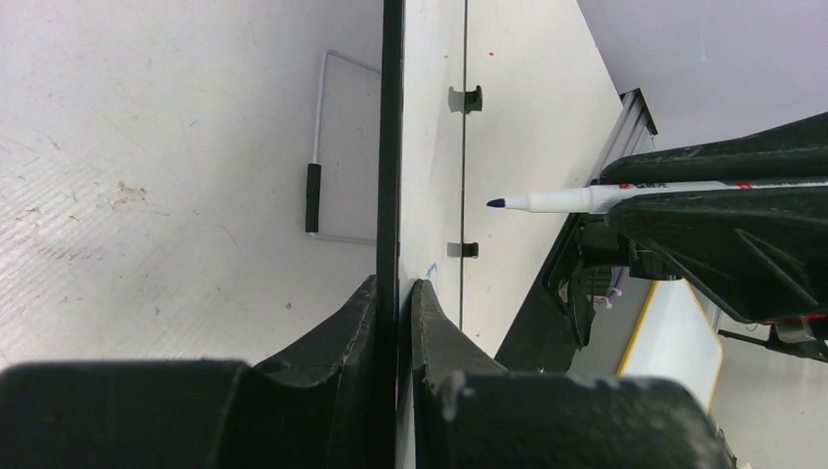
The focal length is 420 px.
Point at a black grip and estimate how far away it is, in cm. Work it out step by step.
Location: (314, 168)
Edge pixels: (311, 232), (314, 163)
Size in the image = √((314 − 311)² + (232 − 163)²) = 69 px
Actual size ≈ 5.4 cm
Distance = focal length × actual size / size in the image = 420 × 5.4 / 69 = 32.9 cm
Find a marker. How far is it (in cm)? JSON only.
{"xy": [594, 199], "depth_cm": 14.4}
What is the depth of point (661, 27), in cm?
60.5
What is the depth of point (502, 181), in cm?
47.4
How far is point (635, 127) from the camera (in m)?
0.689
